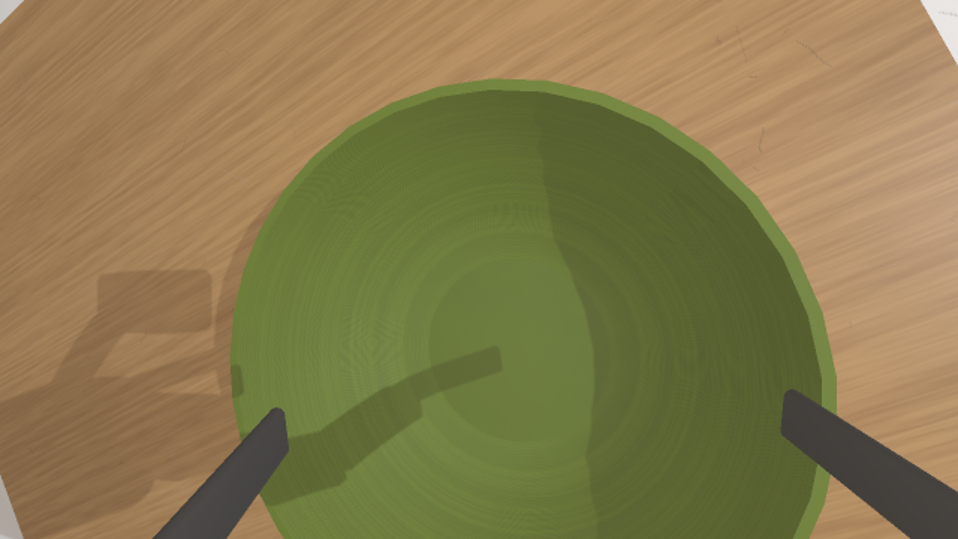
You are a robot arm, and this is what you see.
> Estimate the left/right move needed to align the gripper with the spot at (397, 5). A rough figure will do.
4 cm to the left
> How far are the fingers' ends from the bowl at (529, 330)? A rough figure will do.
about 9 cm
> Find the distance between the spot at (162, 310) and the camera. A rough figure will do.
about 24 cm
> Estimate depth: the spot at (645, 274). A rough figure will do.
about 16 cm
